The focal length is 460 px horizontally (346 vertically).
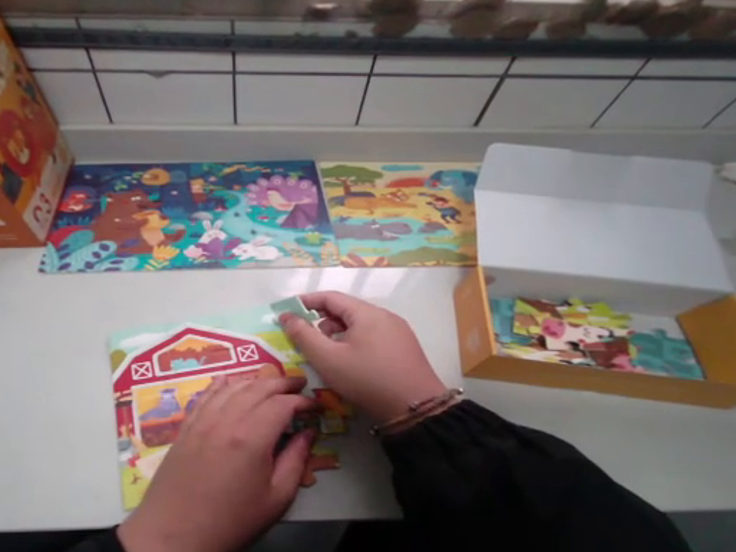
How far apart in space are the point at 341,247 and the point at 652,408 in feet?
1.072

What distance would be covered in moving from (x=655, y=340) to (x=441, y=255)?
21.8 cm

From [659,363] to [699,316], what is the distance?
0.074 meters

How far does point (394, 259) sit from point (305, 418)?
0.810 ft

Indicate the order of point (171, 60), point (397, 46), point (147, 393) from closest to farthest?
point (147, 393) → point (171, 60) → point (397, 46)

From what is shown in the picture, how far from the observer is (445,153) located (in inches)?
25.73

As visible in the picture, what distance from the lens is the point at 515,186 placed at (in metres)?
0.490

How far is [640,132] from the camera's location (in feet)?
2.286

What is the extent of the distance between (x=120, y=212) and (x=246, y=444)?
1.249 feet

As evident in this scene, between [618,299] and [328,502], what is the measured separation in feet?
1.158

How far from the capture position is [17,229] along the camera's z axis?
0.391m

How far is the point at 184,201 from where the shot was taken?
1.697 ft

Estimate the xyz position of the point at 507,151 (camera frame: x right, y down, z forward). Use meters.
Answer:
(0.129, -0.161, 0.499)

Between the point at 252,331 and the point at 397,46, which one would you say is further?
the point at 397,46

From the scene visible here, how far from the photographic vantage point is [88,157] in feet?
1.746

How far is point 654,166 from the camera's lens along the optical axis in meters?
0.519

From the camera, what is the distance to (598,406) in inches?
16.82

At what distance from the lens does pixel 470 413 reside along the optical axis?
0.312m

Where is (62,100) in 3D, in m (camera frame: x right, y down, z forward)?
(-0.346, -0.269, 0.473)

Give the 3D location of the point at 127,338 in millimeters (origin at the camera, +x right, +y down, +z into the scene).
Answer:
(-213, 74, 372)

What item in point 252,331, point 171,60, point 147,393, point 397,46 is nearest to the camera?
point 147,393

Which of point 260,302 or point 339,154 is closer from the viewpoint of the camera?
point 260,302
